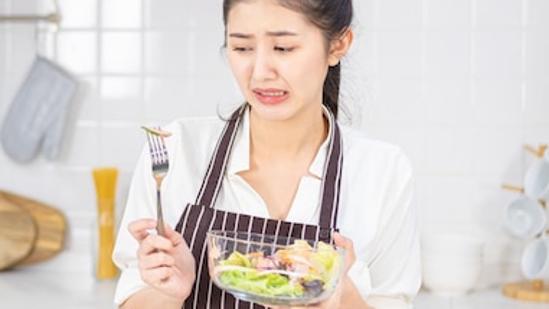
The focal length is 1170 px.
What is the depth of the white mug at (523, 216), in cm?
290.4
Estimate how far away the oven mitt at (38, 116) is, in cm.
322.7
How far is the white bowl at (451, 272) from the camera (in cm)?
289.6
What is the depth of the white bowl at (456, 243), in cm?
289.6
